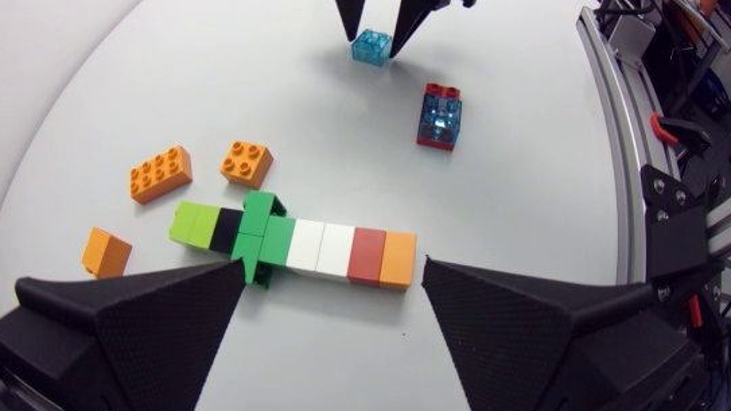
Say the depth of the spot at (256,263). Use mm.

181 mm.

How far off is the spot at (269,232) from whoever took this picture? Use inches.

Roughly 7.4 in.

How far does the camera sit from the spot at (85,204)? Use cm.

24.0 cm from the camera.

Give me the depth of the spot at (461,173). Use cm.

23.3 cm.

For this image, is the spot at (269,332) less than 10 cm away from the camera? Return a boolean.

false

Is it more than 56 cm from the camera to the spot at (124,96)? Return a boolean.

false

